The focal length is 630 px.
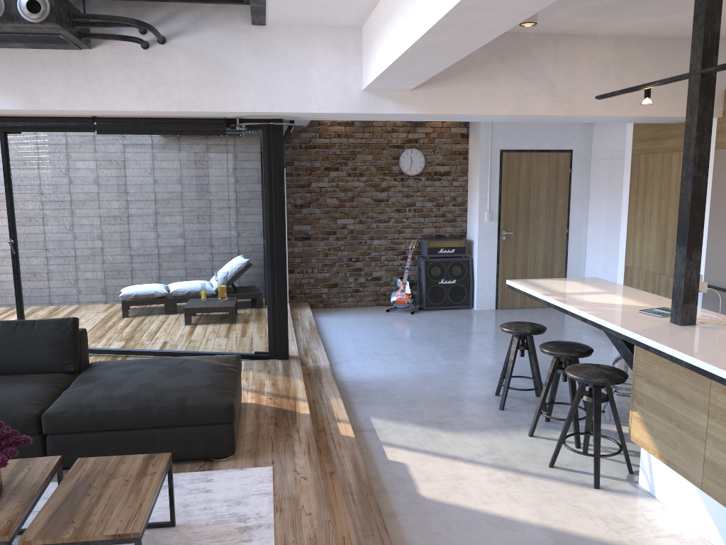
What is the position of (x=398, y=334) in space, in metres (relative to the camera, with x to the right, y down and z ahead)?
(0.41, 0.60, 7.19)

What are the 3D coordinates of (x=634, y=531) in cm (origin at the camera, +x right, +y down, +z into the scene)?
(137, 126, 318)

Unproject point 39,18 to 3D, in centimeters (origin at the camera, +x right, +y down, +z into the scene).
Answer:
(-190, -155, 368)

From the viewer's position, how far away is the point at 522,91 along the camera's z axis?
16.2 feet

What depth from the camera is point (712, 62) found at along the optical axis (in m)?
3.43

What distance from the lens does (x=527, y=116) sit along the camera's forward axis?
16.6ft

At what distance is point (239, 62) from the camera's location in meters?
4.59

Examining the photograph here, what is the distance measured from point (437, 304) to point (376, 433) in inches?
167

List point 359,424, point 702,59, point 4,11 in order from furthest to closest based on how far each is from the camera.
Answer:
point 359,424 → point 4,11 → point 702,59

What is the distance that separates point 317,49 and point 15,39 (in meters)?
2.00

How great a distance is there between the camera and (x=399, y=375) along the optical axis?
5.69m

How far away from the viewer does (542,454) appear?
4.06 m

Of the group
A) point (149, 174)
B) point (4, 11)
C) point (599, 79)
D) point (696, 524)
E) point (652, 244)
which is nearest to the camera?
point (696, 524)

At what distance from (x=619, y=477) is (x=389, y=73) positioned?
2848 millimetres

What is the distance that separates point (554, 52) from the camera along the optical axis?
16.2 feet

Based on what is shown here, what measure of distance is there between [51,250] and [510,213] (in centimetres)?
549

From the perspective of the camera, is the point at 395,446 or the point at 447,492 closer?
the point at 447,492

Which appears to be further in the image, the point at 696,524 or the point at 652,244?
the point at 652,244

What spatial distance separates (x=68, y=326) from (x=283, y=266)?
1861 mm

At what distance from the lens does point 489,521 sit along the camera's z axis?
10.7 feet

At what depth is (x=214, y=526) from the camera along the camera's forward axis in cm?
285

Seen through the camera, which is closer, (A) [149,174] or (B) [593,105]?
(B) [593,105]

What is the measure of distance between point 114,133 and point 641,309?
13.4 ft
